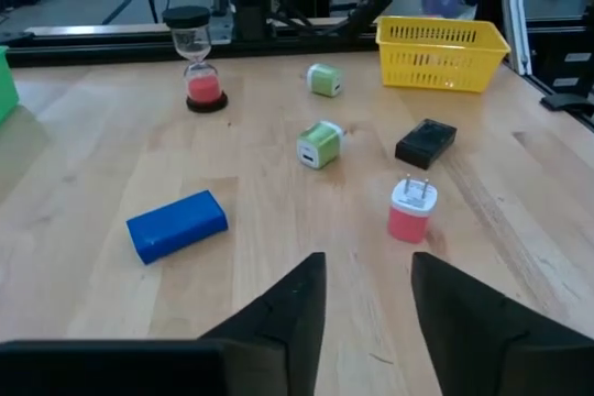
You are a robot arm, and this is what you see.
**What's the spacing between the jaw tips and the red-and-white plug adapter @ column 410, row 209?**
5.5 inches

